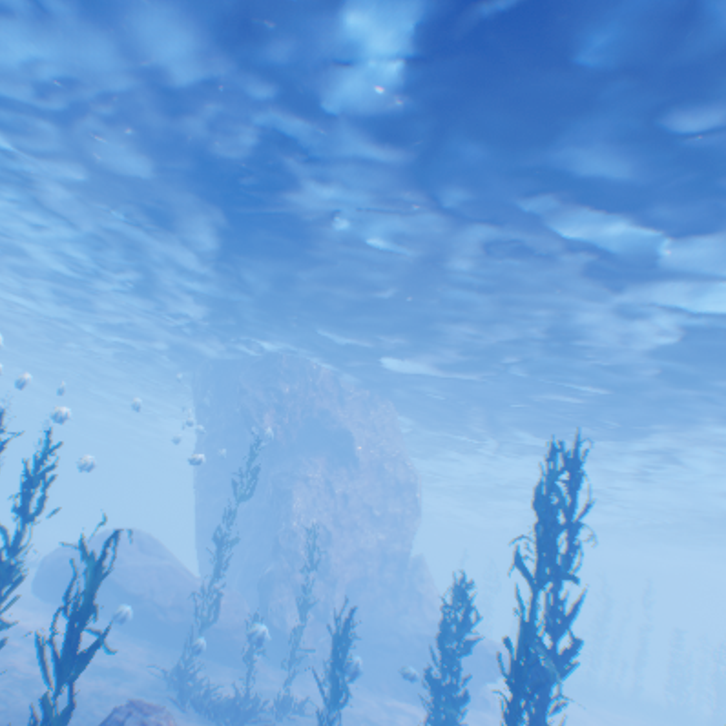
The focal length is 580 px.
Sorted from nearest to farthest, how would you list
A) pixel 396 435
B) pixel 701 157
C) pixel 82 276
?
pixel 701 157, pixel 82 276, pixel 396 435

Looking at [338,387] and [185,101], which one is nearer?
[185,101]

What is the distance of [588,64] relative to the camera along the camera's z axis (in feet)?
32.6

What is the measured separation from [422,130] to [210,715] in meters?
14.3

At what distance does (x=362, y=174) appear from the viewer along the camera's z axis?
13.2m

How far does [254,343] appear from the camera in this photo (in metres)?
25.2

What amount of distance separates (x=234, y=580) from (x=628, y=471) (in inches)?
833

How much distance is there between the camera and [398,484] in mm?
27729

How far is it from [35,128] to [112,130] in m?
2.15

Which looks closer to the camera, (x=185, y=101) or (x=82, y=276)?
(x=185, y=101)

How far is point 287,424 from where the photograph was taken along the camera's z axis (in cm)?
2523

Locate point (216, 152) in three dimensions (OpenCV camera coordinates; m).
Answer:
(-3.37, -4.62, 13.35)

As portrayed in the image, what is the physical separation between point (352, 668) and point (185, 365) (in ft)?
68.8

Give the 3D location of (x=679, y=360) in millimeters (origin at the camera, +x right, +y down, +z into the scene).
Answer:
(9055, 96, 18765)

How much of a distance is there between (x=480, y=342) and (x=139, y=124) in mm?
12289

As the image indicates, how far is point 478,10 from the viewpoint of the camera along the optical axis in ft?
30.7

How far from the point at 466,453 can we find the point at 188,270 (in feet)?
74.1

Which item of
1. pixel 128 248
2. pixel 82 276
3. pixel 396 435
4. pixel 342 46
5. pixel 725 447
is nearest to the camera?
pixel 342 46

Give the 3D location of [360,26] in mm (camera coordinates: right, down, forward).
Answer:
(-156, -5127, 9866)

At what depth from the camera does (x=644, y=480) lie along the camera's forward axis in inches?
1316

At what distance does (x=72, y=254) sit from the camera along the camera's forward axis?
20075 mm

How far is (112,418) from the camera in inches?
2248

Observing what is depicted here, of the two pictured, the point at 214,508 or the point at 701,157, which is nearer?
the point at 701,157
